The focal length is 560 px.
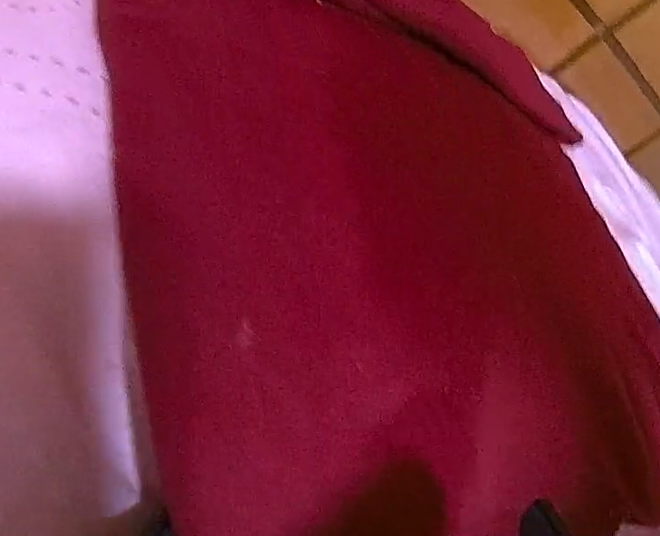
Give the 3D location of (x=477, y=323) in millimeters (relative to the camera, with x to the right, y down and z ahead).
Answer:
(59, 21, 215)

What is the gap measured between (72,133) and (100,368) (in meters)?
0.078

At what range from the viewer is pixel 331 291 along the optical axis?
17.6 cm

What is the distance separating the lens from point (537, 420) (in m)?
0.204

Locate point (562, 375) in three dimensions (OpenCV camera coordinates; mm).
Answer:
(107, 47, 236)

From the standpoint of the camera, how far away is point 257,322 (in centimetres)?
15.3

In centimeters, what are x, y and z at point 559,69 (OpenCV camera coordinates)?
(37.3, -34.6, 83.6)

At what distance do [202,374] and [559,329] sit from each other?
0.194 m

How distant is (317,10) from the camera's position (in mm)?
305

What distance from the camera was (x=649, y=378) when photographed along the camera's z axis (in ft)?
0.990

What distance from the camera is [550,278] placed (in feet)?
0.936

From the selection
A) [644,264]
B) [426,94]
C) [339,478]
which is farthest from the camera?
[644,264]

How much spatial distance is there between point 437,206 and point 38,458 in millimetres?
198

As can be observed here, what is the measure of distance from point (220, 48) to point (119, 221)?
0.105m

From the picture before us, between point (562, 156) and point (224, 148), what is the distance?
0.371 meters

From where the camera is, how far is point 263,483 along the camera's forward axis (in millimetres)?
126

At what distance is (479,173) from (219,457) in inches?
9.14

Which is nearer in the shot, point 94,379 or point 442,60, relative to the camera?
point 94,379

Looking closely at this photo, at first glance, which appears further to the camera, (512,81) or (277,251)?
(512,81)

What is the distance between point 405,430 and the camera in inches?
6.33

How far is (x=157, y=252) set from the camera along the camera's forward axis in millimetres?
148

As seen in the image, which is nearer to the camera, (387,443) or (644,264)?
(387,443)

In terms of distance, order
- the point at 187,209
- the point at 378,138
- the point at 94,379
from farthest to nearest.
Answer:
1. the point at 378,138
2. the point at 187,209
3. the point at 94,379
